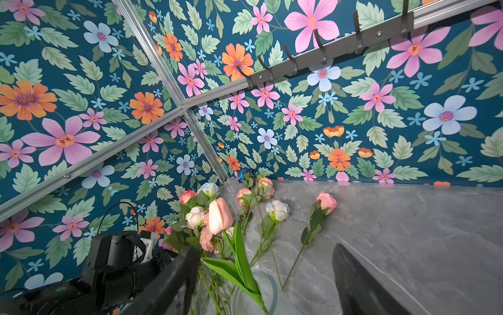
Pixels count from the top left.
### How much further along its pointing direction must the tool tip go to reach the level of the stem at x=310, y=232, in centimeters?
27.7 cm

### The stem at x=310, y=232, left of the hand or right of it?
Right

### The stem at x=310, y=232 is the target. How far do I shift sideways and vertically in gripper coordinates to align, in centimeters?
Right by 13.4 cm, down by 30.3 cm

